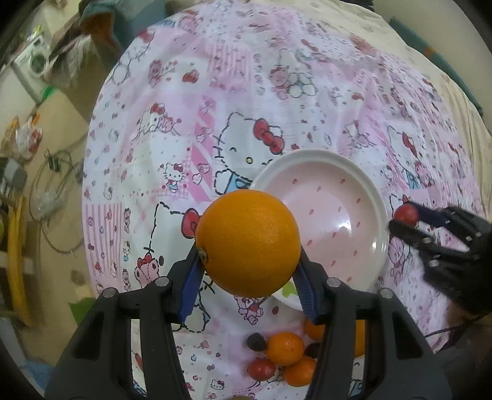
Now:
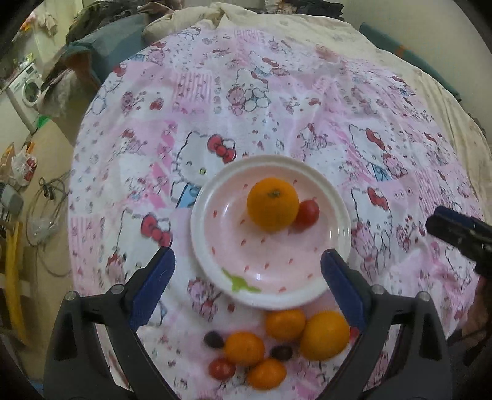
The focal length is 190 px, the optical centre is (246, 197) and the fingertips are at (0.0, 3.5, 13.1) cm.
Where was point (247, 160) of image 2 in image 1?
[299, 153]
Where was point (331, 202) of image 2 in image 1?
[375, 207]
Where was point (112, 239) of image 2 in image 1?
[142, 236]
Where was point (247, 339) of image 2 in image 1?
[288, 339]
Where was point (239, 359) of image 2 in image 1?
[279, 359]
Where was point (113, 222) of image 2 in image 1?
[142, 215]
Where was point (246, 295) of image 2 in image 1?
[295, 298]
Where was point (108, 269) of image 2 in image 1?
[139, 271]
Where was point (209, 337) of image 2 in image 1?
[251, 339]
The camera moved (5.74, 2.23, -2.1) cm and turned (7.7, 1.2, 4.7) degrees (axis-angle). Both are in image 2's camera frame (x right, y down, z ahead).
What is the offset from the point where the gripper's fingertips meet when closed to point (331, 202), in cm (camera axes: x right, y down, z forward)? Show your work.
Same point in image 1: (375, 207)
Lens distortion: too large to triangulate
Depth by eye ≈ 24.4 cm
Right of the camera ≈ 11.7 cm
Down from the camera ≈ 0.7 cm
From the fingertips = (right, down, depth) - fingertips = (11.7, 0.7, 24.4) - (0.0, 3.5, 13.1) = (11.7, -2.8, 11.3) cm
Would the fingertips close on that exact spot? no
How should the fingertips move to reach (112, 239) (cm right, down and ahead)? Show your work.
Same point in image 1: (142, 236)
Lens distortion: too large to triangulate
Depth by eye ≈ 18.9 cm
Right of the camera ≈ -16.8 cm
Down from the camera ≈ 5.2 cm
From the fingertips = (right, down, depth) - fingertips = (-16.8, 5.2, 18.9) - (0.0, 3.5, 13.1) = (-16.8, 1.7, 5.8) cm
Would the fingertips close on that exact spot? no
